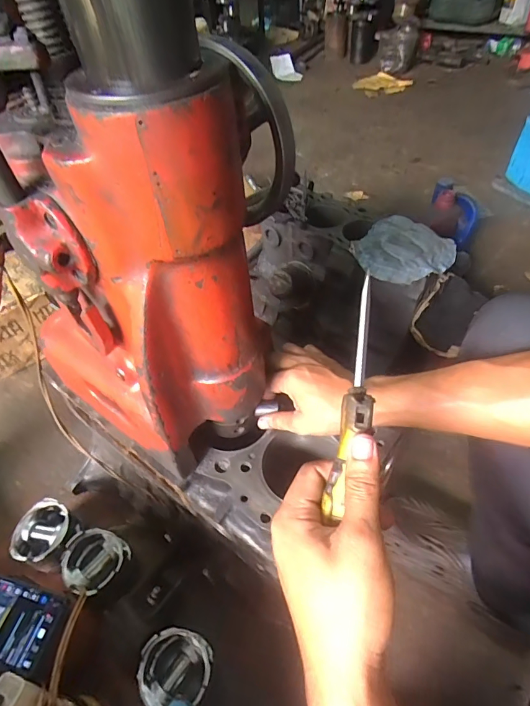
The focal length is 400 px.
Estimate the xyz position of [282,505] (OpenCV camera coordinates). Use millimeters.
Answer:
(11, 98, 259)

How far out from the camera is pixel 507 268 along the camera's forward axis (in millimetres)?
1074

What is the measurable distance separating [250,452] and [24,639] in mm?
320

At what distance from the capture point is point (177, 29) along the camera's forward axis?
19.7 centimetres

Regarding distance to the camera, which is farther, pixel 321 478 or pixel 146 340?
pixel 146 340

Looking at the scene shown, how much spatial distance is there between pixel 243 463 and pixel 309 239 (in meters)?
0.52

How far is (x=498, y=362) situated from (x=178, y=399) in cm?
28.8

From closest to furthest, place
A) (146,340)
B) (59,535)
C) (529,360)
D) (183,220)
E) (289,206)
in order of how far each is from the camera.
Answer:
(183,220) < (146,340) < (529,360) < (59,535) < (289,206)

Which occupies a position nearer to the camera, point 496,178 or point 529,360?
point 529,360

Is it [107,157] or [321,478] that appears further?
[321,478]

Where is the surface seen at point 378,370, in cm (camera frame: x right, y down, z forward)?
(23.1, 3.6, 81.4)

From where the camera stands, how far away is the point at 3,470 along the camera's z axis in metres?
0.80

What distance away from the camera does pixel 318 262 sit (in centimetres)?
83.0

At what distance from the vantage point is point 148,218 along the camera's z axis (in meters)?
0.24

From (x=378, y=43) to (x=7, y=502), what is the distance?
2555 millimetres

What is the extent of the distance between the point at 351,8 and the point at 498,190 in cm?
152.7

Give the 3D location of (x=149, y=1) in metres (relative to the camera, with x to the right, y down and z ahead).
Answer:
(-0.052, -0.160, 0.183)

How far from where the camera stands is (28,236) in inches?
10.38

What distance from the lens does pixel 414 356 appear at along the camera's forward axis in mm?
766

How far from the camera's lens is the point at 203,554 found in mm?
583

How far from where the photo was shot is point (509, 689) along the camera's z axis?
0.54 metres

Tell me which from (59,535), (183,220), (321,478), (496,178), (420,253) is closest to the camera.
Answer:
(183,220)

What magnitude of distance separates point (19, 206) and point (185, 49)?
0.457 ft
